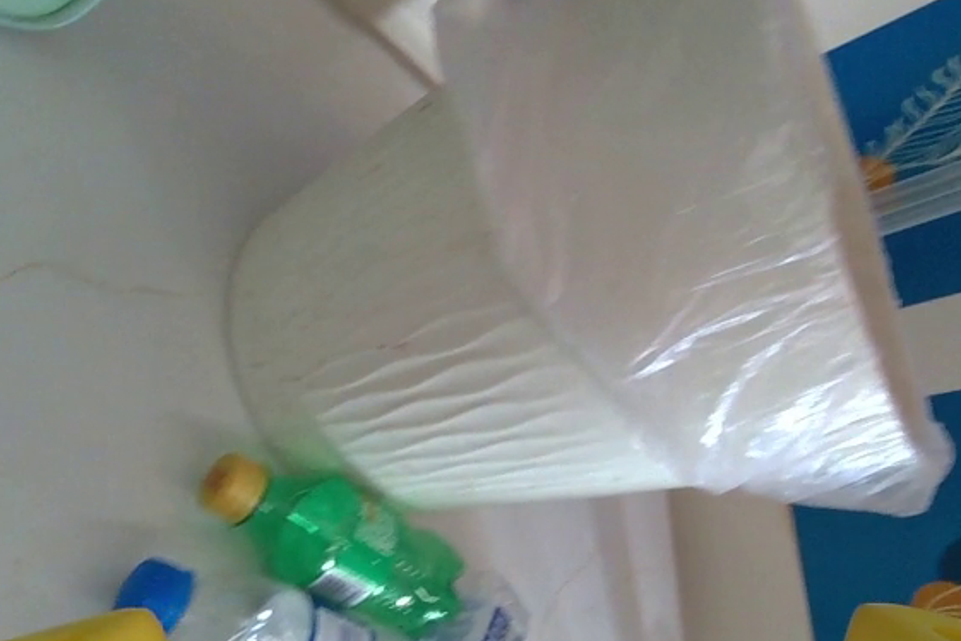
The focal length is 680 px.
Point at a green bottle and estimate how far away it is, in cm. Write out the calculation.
Location: (326, 537)
Edges: (309, 590), (357, 487)
Apparent size = sqrt((357 - 309)^2 + (590 - 487)^2) = 114 px
Real size: about 5.4 cm
Depth = focal length * real size / apparent size = 680 * 5.4 / 114 = 32.2 cm
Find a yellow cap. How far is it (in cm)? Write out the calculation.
Location: (235, 485)
Edges: (220, 514), (248, 458)
Apparent size = sqrt((248 - 220)^2 + (514 - 458)^2) = 63 px
Real size: about 2.8 cm
Depth = focal length * real size / apparent size = 680 * 2.8 / 63 = 30.2 cm
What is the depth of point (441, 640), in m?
0.386
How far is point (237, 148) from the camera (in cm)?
40.7
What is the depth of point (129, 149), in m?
0.347
